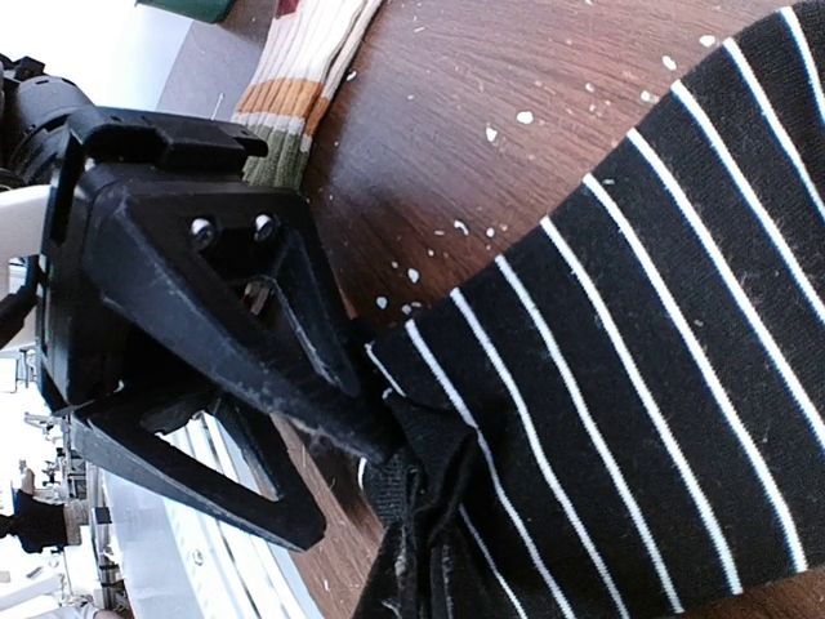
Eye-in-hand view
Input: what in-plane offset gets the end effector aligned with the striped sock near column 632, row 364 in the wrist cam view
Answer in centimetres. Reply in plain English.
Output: Just 4 cm right and 5 cm up.
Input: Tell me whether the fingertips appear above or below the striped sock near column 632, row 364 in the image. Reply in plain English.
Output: The fingertips appear below the striped sock near column 632, row 364 in the image.
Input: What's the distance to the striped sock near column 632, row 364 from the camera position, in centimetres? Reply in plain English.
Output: 7 cm.
